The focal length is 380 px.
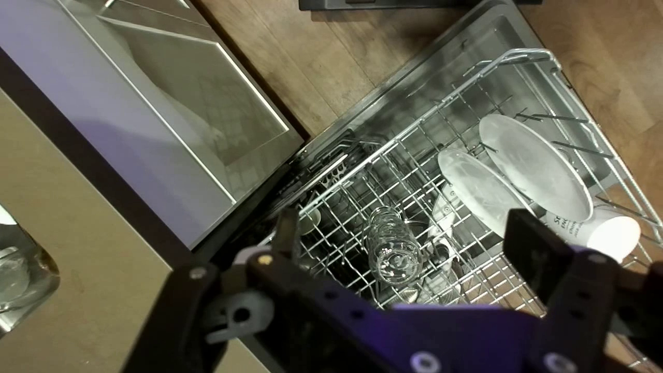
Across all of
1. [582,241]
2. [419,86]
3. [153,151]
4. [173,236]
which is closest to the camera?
[173,236]

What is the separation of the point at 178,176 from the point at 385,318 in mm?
464

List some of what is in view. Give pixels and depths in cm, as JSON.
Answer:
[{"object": "dishwasher", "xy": [502, 31], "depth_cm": 91.5}, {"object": "white cup", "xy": [614, 238], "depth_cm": 54.8}]

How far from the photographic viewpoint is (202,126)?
0.647m

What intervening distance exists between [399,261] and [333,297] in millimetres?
462

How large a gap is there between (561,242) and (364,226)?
0.549 metres

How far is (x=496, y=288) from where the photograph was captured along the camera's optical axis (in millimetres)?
713

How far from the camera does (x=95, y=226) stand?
0.348 m

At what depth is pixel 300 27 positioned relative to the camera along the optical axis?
114.6cm

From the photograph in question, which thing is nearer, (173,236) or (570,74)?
(173,236)

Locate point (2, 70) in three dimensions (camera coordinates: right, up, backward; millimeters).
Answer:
(-289, 102, -332)

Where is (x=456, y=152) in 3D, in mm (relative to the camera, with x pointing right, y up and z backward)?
(170, 49, -529)

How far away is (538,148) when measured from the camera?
19.09 inches

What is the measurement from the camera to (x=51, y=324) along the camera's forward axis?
382mm

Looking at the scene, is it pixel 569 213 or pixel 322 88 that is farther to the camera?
pixel 322 88

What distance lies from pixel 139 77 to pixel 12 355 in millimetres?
382

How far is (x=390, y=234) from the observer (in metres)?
0.558

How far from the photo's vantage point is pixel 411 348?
7.2 cm
